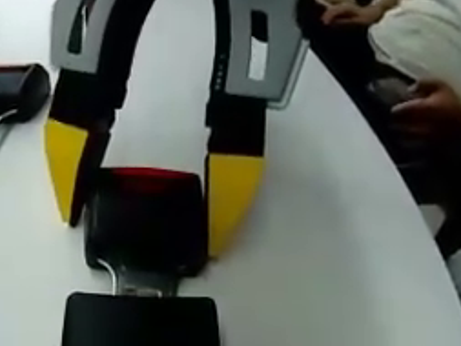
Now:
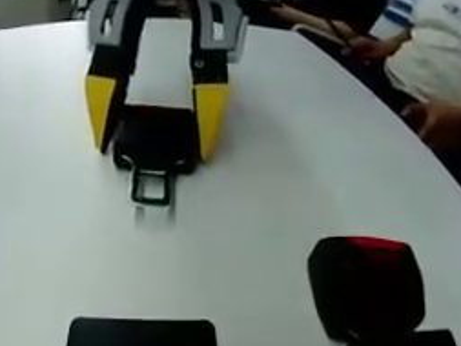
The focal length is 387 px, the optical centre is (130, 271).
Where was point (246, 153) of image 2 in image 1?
hidden
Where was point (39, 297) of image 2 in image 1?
out of view
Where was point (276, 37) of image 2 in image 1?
out of view
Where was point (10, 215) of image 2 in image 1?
out of view
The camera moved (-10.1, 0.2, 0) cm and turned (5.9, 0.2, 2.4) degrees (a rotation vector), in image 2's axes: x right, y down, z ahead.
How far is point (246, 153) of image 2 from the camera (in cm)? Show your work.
Match in image 1: hidden, so can't triangulate
Depth by eye: about 24.9 cm
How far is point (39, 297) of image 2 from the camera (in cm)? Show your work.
Match in image 1: out of view, so can't triangulate
Depth by eye: about 17.2 cm
